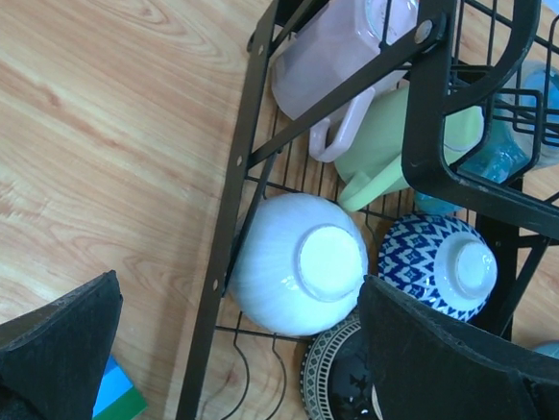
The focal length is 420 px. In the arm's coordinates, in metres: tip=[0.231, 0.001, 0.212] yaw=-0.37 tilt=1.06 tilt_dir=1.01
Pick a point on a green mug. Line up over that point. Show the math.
Green mug: at (390, 143)
Spot straight below the gripper: (158, 286)
Offset right in the image ≈ 0.160 m
Offset up in the image ≈ 0.110 m
Image right, in the arm's axes = (cos(yaw), sin(yaw)) = (cos(-0.37), sin(-0.37)) = (0.932, -0.362)
Image up, in the arm's axes = (-sin(yaw), cos(yaw)) = (0.362, 0.932)
Move = offset right · image right + offset up · image up = 0.160 · (0.932, -0.362) + 0.110 · (0.362, 0.932) = (0.189, 0.045) m
Target = tip + move = (0.231, 0.001) + (0.189, 0.045) = (0.420, 0.046) m
Distance to move = √(0.189² + 0.045²) = 0.194 m
Lined up before moving (within 0.02 m)? 0.194 ≥ 0.02, so no
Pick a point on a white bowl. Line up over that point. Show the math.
White bowl: at (299, 264)
Spot straight below the gripper: (158, 286)
Offset right in the image ≈ 0.083 m
Offset up in the image ≈ 0.015 m
Image right, in the arm's axes = (cos(yaw), sin(yaw)) = (cos(-0.37), sin(-0.37)) = (0.932, -0.362)
Image up, in the arm's axes = (-sin(yaw), cos(yaw)) = (0.362, 0.932)
Move = offset right · image right + offset up · image up = 0.083 · (0.932, -0.362) + 0.015 · (0.362, 0.932) = (0.083, -0.016) m
Target = tip + move = (0.231, 0.001) + (0.083, -0.016) = (0.314, -0.015) m
Distance to move = √(0.083² + (-0.016)²) = 0.085 m
Lined up before moving (within 0.02 m)? 0.085 ≥ 0.02, so no
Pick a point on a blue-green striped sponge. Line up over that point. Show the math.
Blue-green striped sponge: at (115, 399)
Spot straight below the gripper: (158, 286)
Offset right in the image ≈ -0.031 m
Offset up in the image ≈ -0.081 m
Image right, in the arm's axes = (cos(yaw), sin(yaw)) = (cos(-0.37), sin(-0.37)) = (0.932, -0.362)
Image up, in the arm's axes = (-sin(yaw), cos(yaw)) = (0.362, 0.932)
Move = offset right · image right + offset up · image up = -0.031 · (0.932, -0.362) + (-0.081) · (0.362, 0.932) = (-0.058, -0.064) m
Target = tip + move = (0.231, 0.001) + (-0.058, -0.064) = (0.173, -0.063) m
Distance to move = √((-0.058)² + (-0.064)²) = 0.086 m
Lined up before moving (within 0.02 m)? 0.086 ≥ 0.02, so no
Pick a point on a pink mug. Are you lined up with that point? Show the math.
Pink mug: at (332, 59)
Spot straight below the gripper: (158, 286)
Offset right in the image ≈ 0.101 m
Offset up in the image ≈ 0.160 m
Image right, in the arm's axes = (cos(yaw), sin(yaw)) = (cos(-0.37), sin(-0.37)) = (0.932, -0.362)
Image up, in the arm's axes = (-sin(yaw), cos(yaw)) = (0.362, 0.932)
Move = offset right · image right + offset up · image up = 0.101 · (0.932, -0.362) + 0.160 · (0.362, 0.932) = (0.152, 0.113) m
Target = tip + move = (0.231, 0.001) + (0.152, 0.113) = (0.383, 0.114) m
Distance to move = √(0.152² + 0.113²) = 0.189 m
Lined up (within 0.02 m)? 0.189 ≥ 0.02, so no
